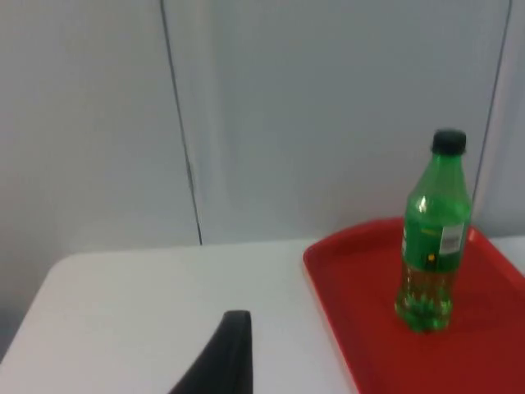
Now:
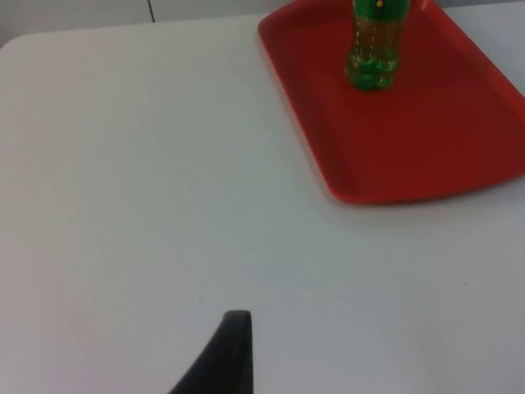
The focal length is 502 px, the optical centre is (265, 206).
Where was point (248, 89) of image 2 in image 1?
[293, 323]
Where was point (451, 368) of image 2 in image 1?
out of view
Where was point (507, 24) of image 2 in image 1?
out of view
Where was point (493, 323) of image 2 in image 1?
out of view
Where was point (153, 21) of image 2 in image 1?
[201, 244]
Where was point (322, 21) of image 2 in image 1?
[368, 248]
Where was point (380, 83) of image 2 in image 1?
[434, 326]
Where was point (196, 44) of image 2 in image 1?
[242, 269]
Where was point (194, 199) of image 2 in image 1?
out of view
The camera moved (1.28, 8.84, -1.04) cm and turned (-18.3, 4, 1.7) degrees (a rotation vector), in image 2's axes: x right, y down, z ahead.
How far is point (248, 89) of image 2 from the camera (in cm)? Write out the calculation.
Same point in image 1: (293, 323)
Lens distortion: small
Without the rotation = (293, 323) rotated by (18.3, -4, -1.7) degrees = (258, 160)
Disparity in y = 160 - 89 = 71 px
Pixels from centre = 160 - 206 = -46 px
Depth = (focal length · move down - pixels from centre · move ahead) / disparity = (502 · 8.84 - (-46) · (-1.04)) / 71 = (4437.68 - 47.84) / 71 = 4389.84 / 71 = 61.8 cm
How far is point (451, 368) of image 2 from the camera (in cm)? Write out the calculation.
Same point in image 1: out of view, so can't triangulate
Estimated depth ≈ 39.7 cm
